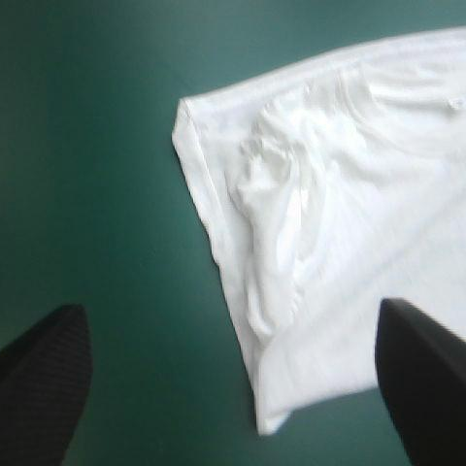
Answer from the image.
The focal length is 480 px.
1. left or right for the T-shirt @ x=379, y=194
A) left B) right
B
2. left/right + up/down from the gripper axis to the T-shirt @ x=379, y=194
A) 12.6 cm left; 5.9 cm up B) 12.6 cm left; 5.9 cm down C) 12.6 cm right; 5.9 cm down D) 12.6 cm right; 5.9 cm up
C
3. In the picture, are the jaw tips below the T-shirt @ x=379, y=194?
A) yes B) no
A
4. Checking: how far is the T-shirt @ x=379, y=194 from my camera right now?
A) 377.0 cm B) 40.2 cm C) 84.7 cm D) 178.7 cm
B
